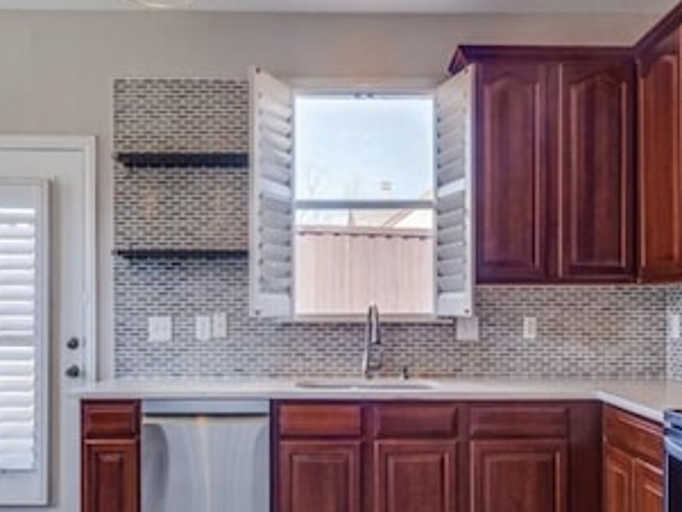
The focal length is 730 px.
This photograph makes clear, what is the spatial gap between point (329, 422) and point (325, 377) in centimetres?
53

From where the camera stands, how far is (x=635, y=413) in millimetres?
2703

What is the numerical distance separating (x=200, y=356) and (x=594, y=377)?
2.00 metres

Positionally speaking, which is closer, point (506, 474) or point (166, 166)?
point (506, 474)

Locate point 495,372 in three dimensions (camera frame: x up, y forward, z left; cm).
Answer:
(-60, 363, -78)

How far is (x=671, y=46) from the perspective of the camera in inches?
120

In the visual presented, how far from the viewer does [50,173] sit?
149 inches

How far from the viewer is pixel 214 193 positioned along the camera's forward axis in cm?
373

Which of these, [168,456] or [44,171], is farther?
[44,171]

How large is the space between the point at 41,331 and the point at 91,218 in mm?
618

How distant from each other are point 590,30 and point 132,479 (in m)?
3.10

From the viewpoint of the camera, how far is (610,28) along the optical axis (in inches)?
149

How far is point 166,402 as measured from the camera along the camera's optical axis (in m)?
3.10

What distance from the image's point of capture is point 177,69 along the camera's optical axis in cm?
382

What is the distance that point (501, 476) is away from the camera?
9.93 feet

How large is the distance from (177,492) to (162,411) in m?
0.36

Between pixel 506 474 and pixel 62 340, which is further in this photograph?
pixel 62 340

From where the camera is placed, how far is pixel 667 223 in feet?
9.92

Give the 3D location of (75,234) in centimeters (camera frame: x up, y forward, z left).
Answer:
(10, 375, 133)

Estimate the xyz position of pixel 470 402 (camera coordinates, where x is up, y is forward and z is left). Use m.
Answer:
(-0.63, 3.07, -0.56)

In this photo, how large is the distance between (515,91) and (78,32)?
2210mm
